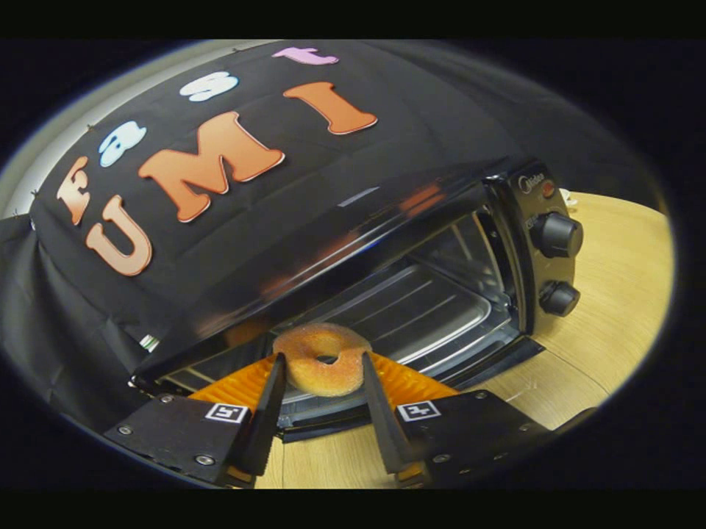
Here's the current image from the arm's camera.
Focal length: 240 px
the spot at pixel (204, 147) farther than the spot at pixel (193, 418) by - 467 millimeters
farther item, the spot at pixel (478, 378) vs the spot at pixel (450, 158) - the spot at pixel (450, 158)
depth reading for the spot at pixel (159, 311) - 660 millimeters
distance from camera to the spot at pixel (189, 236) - 607 millimeters
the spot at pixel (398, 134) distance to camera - 630 millimeters
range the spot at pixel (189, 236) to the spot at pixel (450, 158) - 909 millimeters
